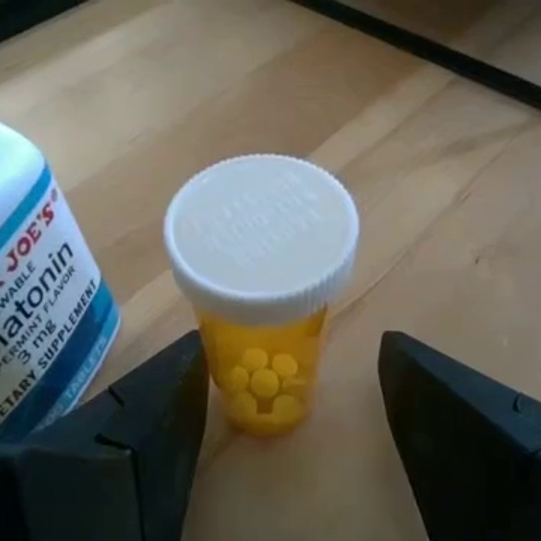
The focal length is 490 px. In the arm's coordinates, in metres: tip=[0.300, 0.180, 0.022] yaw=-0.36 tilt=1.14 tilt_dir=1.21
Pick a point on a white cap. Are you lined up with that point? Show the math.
White cap: pixel (262, 293)
Going straight down, the gripper lands at: (294, 359)
Gap right in the picture ≈ -0.008 m
Gap up in the picture ≈ -0.020 m (measured in the arm's xy plane; from this camera angle, the point appears above the landing spot)
Picture right, in the arm's axes = (cos(yaw), sin(yaw)) = (cos(-0.36), sin(-0.36)) = (0.936, -0.352)
Picture up, in the arm's axes = (-sin(yaw), cos(yaw)) = (0.352, 0.936)
Move = gap right × picture right + gap up × picture up = -0.008 × (0.936, -0.352) + (-0.020) × (0.352, 0.936) = (-0.015, -0.016) m
Goal = tip + move = (0.300, 0.180) + (-0.015, -0.016) = (0.285, 0.164) m
Distance to move = √((-0.015)² + (-0.016)²) = 0.022 m
Lined up (within 0.02 m)? 0.022 ≥ 0.02, so no
